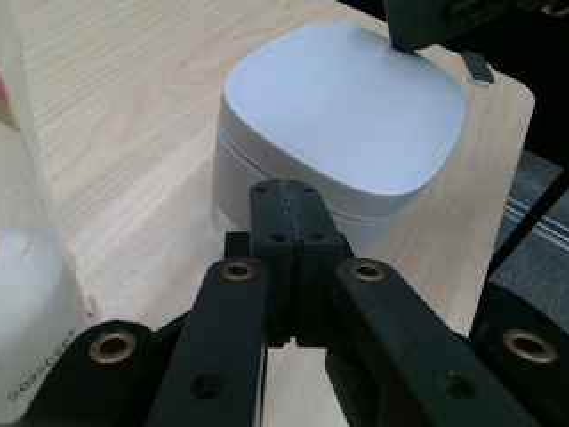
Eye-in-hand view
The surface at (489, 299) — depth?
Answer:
That's 35.3cm.
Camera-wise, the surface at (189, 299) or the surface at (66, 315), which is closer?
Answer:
It looks like the surface at (66, 315) is nearer.
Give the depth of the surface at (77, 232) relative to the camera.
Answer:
Looks like 20.8cm.
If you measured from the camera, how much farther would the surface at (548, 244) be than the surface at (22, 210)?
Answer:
The surface at (548, 244) is farther by 104.5cm.
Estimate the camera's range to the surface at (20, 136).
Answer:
The surface at (20, 136) sits about 7.7cm away.
